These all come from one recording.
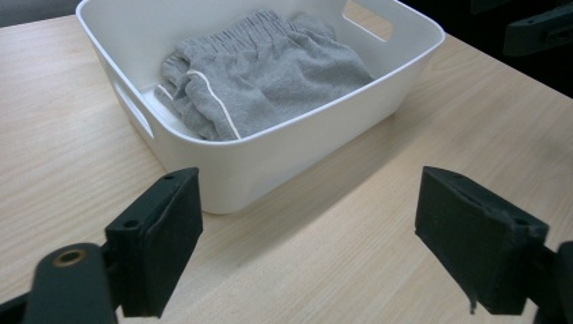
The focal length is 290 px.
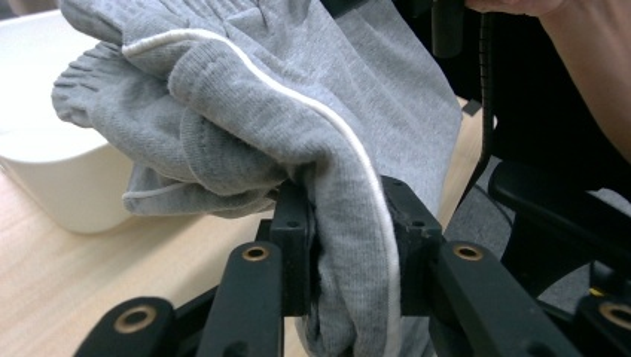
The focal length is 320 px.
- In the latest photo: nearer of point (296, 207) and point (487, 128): point (296, 207)
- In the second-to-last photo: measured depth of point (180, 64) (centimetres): 29.2
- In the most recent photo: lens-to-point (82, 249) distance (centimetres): 25.3
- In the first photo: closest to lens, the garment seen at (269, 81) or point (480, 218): point (480, 218)
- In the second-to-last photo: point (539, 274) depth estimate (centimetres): 6.0
